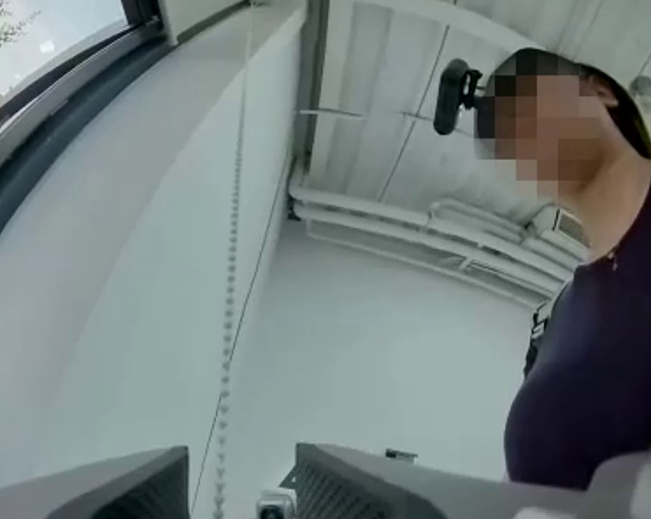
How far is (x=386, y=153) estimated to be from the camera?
6.356 feet

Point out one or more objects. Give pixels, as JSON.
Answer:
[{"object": "bead chain", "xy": [227, 348]}]

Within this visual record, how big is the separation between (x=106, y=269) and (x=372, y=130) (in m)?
1.901

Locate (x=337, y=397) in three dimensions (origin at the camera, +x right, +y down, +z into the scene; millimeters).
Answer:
(116, 877, 1597)

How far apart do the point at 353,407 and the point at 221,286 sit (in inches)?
54.97

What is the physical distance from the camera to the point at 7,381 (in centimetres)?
11.1

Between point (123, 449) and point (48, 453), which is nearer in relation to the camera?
point (48, 453)

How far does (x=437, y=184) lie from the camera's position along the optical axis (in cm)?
207.6

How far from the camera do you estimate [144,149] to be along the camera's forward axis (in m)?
0.296

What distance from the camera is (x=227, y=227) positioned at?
56.7cm

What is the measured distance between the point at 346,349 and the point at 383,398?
420 millimetres

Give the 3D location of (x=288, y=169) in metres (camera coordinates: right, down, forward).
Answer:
(-0.226, -0.610, 1.792)

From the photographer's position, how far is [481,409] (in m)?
1.819

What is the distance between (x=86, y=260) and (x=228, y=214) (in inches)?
15.17

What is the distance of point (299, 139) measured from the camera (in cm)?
187.5

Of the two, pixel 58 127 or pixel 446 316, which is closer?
pixel 58 127

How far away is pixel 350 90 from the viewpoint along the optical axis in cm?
159.1

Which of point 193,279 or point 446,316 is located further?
point 446,316
